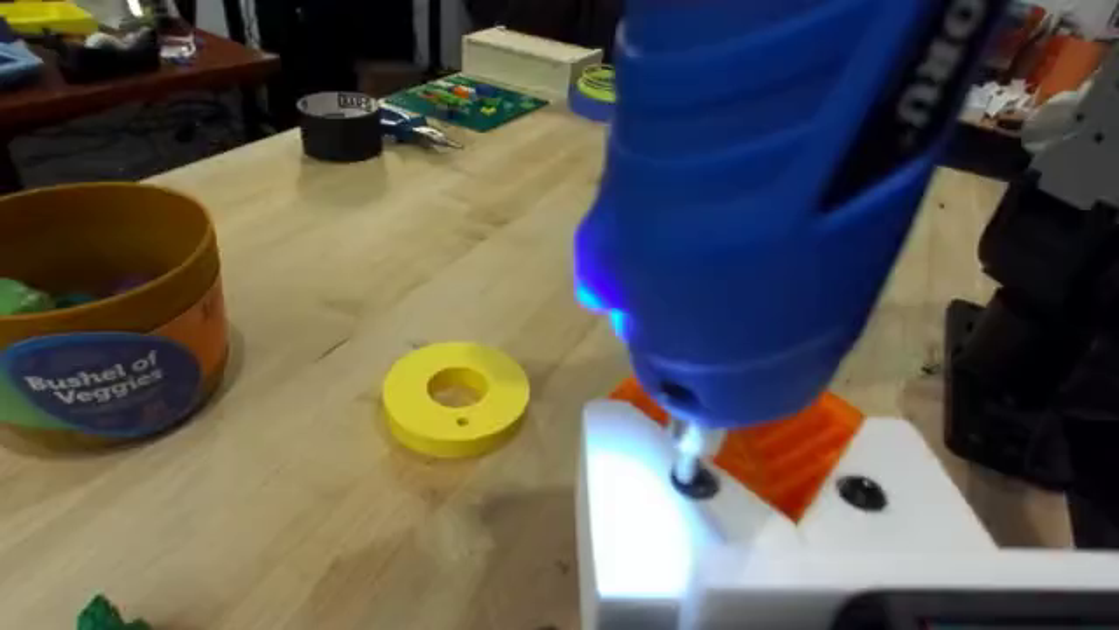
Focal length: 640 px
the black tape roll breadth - 8.1 cm
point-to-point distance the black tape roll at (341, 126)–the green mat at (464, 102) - 24.4 cm
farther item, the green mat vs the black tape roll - The green mat
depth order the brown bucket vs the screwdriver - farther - The brown bucket
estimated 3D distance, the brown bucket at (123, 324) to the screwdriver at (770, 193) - 31.6 cm
